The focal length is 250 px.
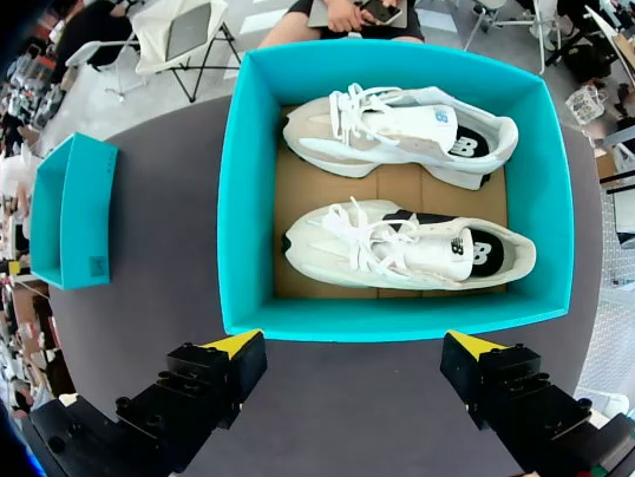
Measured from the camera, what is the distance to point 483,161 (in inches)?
8.68

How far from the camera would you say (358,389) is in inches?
13.07

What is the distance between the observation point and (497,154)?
20.7 cm

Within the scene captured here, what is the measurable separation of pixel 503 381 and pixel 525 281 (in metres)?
0.300

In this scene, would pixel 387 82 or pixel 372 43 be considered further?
pixel 387 82

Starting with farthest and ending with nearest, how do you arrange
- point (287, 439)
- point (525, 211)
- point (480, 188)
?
point (287, 439), point (480, 188), point (525, 211)

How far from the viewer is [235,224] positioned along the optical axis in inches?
9.14

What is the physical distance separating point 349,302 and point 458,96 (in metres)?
0.325

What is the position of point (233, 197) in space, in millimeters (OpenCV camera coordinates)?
(-81, -38, 225)

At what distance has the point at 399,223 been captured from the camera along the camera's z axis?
0.812ft

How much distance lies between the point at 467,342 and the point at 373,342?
0.272 metres

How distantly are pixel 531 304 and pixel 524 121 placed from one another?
0.252 m

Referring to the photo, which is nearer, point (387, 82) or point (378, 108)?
point (378, 108)

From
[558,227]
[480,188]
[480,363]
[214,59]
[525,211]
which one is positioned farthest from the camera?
[214,59]

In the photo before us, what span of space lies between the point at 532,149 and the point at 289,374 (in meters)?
0.487

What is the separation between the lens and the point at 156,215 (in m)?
0.384

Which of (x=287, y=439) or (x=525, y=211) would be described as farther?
(x=287, y=439)

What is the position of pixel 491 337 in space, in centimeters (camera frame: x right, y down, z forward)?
(27.2, 15.9, 30.2)

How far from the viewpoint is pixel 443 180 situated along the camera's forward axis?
0.306 metres

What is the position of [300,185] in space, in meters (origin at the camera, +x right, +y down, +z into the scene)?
(-0.025, -0.073, 0.342)

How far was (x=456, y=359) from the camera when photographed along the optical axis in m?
0.085

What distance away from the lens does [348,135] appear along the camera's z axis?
25.3 cm

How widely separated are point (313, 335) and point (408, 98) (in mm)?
261
